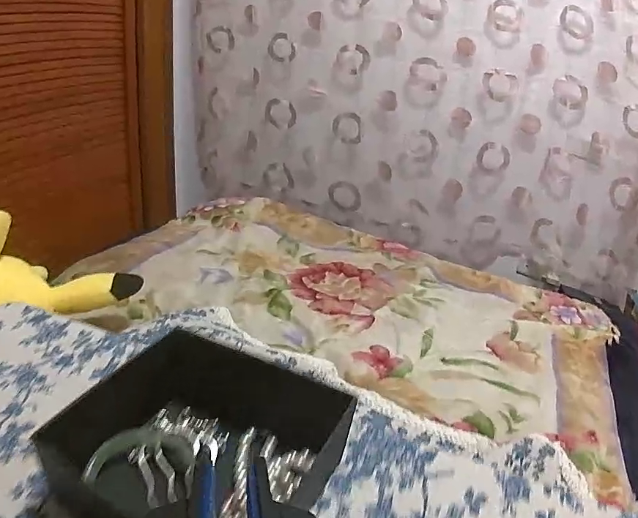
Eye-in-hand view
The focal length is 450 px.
Input: What's the depth to point (297, 360) (inches)? A rough figure will do. Digits only.
Output: 29
Input: Depth estimate for point (177, 321), please. Use inches. A rough figure will do. Digits only.
Output: 29
Input: Please tell me the depth of point (249, 217) as seen from the camera. Use inches. A rough figure will do. Digits only.
Output: 54
Input: What's the 3D distance point (412, 357) to point (281, 134) (inches)? A rough figure will do. Digits only.
Output: 59
Input: Which is nearest the camera out of point (13, 12) and point (281, 134)?
Output: point (13, 12)
